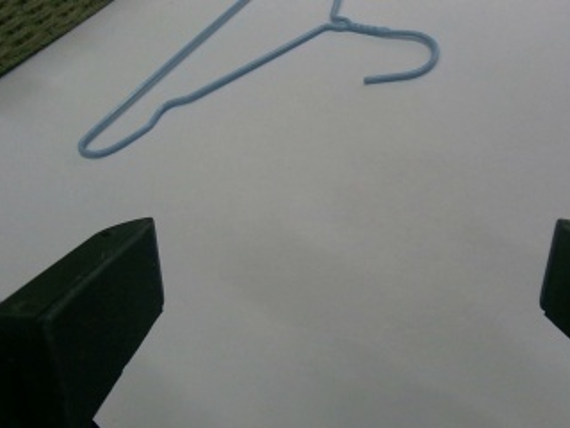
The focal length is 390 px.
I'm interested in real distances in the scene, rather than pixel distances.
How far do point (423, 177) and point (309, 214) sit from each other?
69 mm

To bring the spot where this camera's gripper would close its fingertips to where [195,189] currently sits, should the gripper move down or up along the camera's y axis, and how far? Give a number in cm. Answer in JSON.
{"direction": "up", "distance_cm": 2.2}

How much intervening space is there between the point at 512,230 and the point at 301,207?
0.11 metres

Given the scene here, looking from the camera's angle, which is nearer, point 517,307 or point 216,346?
point 517,307

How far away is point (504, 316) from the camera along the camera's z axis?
0.547ft

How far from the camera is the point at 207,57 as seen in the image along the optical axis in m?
0.33

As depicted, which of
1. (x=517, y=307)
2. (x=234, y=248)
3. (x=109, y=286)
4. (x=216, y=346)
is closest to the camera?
(x=109, y=286)

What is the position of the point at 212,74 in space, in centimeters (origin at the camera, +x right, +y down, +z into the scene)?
(-5.7, -11.3, 31.6)

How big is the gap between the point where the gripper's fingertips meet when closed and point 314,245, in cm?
10.0

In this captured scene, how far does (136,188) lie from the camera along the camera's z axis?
0.27 m

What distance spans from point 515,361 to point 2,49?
0.48m

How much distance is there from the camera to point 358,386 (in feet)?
0.55

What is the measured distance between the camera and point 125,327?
0.08m

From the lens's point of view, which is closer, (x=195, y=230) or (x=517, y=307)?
(x=517, y=307)

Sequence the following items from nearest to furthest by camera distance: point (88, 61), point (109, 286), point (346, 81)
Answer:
point (109, 286), point (346, 81), point (88, 61)

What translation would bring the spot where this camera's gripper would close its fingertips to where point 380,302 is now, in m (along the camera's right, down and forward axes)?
(0.029, 0.036, 0.074)

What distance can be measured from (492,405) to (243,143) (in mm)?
204

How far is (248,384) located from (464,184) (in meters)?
0.15

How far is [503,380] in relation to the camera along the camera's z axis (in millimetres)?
154

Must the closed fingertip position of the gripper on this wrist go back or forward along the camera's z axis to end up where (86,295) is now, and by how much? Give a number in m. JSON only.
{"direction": "back", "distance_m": 0.045}

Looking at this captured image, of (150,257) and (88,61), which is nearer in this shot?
(150,257)

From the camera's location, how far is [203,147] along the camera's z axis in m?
0.27

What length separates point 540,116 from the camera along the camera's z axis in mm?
218

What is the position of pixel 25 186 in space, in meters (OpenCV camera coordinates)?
(-0.188, -0.020, 0.294)

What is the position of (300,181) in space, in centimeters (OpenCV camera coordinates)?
(1.0, -2.0, 23.7)

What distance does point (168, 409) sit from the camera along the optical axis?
0.602 ft

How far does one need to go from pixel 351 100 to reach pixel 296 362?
0.17 metres
